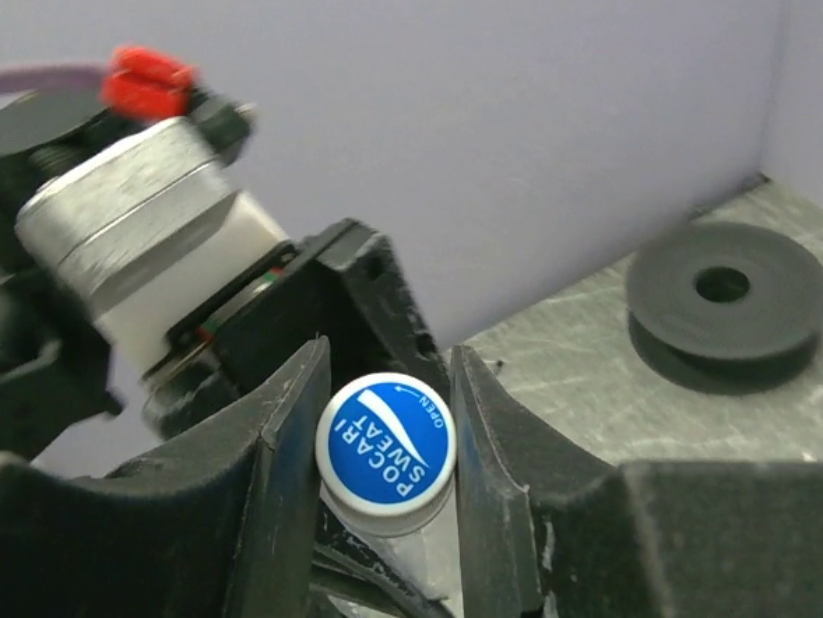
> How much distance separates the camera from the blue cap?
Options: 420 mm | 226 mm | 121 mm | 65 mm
121 mm
